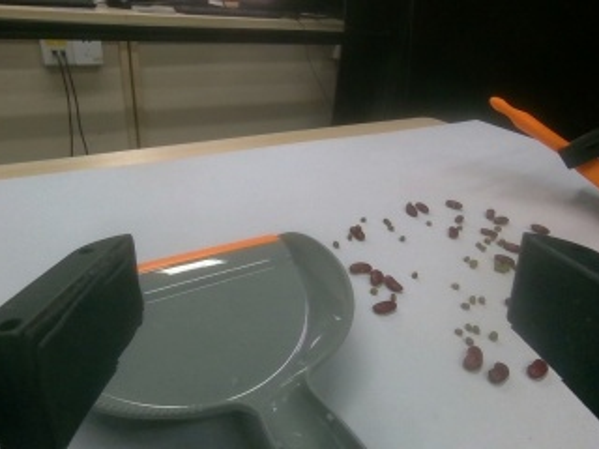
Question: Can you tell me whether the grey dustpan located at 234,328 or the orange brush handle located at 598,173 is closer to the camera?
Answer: grey dustpan

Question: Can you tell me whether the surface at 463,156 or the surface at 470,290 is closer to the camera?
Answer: surface at 470,290

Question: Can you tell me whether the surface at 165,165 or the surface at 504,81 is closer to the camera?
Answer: surface at 165,165

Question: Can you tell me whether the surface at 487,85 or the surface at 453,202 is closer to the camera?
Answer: surface at 453,202

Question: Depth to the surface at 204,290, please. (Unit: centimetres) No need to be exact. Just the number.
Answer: 26

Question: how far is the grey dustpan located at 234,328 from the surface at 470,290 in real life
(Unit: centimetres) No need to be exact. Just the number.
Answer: 17

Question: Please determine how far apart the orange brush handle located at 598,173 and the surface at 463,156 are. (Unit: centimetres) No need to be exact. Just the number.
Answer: 16

